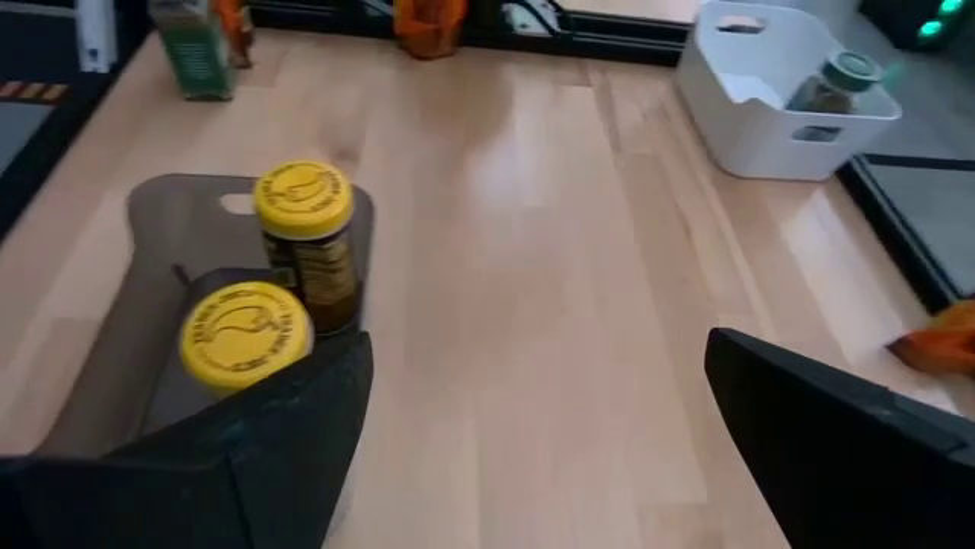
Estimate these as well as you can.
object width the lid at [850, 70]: 4.2 cm
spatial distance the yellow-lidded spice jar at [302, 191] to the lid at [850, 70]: 45.2 cm
